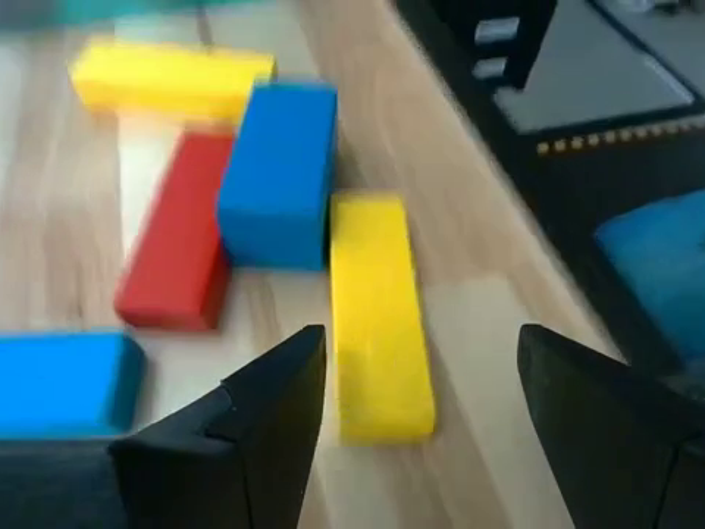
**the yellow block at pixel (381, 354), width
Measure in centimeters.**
roughly 2.4 cm

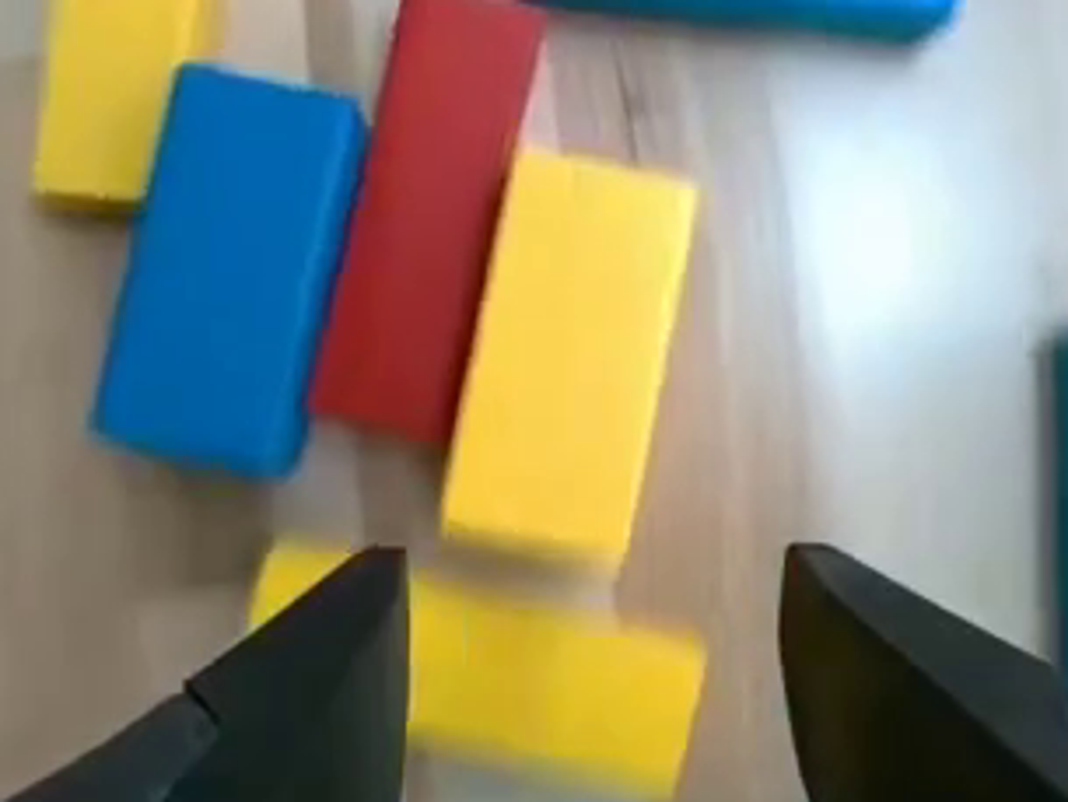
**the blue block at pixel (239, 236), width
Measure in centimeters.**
roughly 3.0 cm

